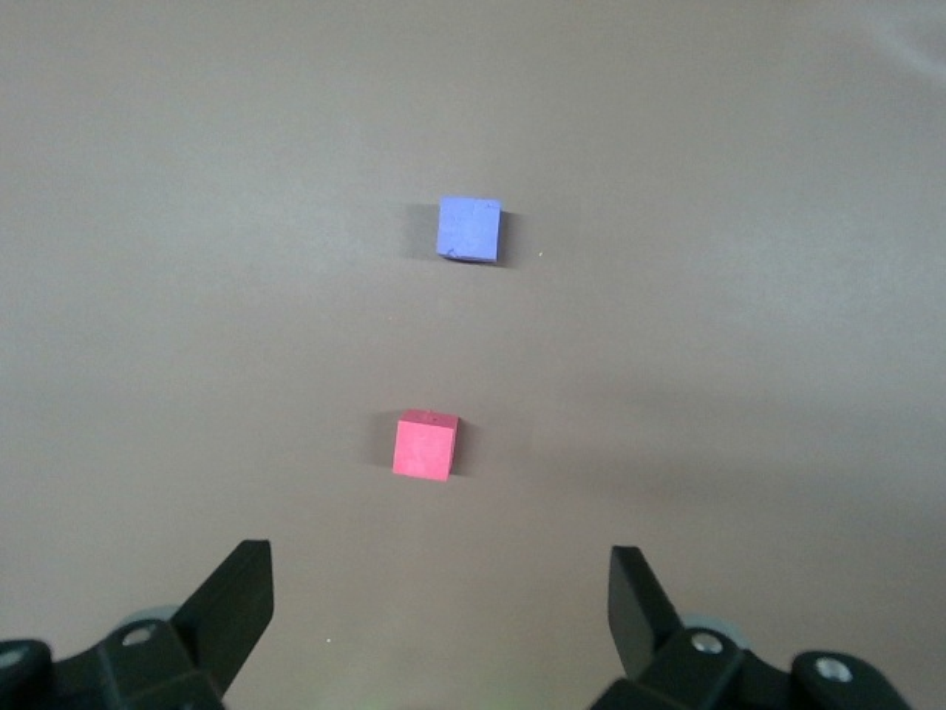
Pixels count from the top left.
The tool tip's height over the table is 49.8 cm.
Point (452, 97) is 0.0 cm above the table.
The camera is 65.3 cm above the table.
